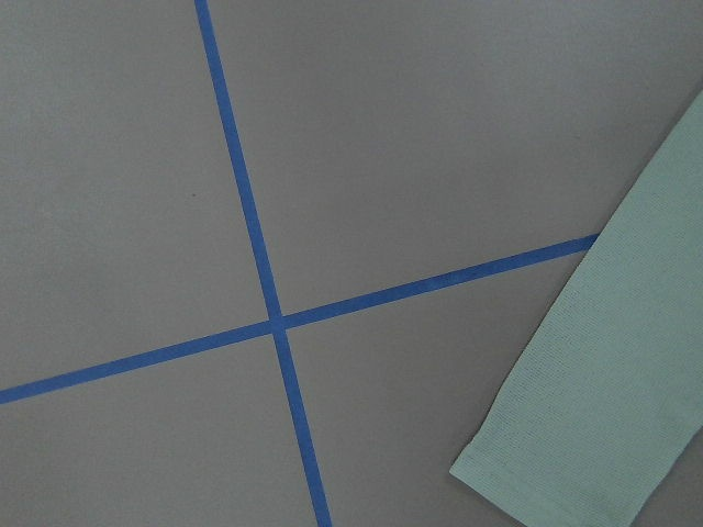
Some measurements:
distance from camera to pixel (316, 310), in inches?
I'd say 15.0 inches.

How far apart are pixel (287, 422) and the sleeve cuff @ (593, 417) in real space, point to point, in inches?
Roughly 8.6 inches.

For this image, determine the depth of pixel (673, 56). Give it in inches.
The depth is 15.6 inches.

